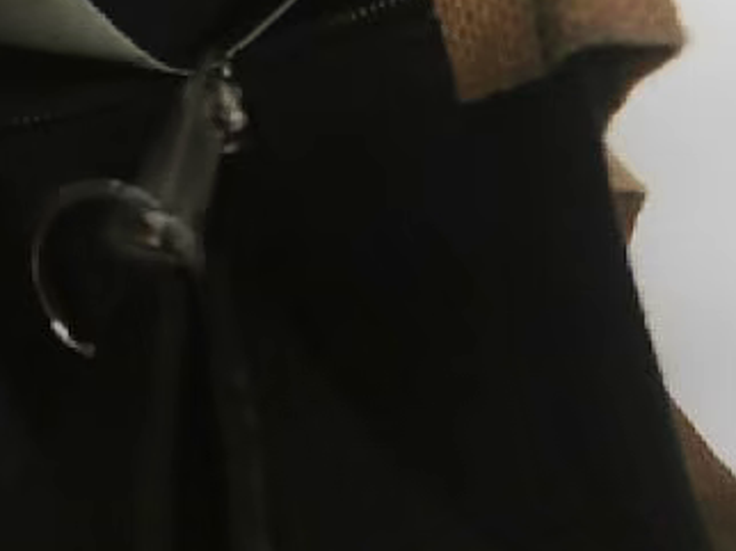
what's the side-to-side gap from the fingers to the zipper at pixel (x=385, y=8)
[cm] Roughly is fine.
Right 2 centimeters

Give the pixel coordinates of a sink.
No sink in this image

